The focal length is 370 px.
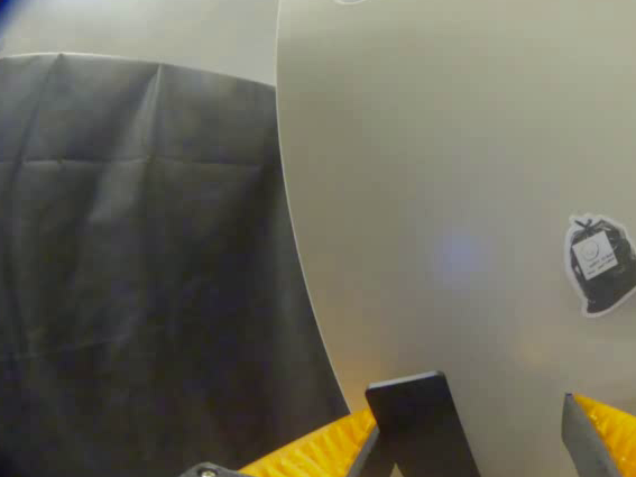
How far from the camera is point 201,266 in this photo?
74.7cm

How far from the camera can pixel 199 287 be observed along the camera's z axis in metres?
0.73

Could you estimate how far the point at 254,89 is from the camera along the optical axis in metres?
0.94

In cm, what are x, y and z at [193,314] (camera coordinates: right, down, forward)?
(-26.5, 16.1, 70.4)

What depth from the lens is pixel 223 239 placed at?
0.80 metres

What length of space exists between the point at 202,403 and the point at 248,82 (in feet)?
2.86

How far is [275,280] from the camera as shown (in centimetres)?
86.3

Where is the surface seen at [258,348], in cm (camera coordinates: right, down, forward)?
(-14.7, 26.3, 77.8)

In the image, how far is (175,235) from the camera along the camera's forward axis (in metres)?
0.72

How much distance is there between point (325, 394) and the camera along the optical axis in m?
0.84

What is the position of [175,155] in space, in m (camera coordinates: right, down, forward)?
(-0.330, -0.198, 0.746)

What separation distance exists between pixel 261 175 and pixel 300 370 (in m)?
0.53

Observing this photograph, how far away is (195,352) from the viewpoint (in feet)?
2.23

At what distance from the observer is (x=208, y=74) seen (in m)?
0.84

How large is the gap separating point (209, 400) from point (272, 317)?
0.26 m
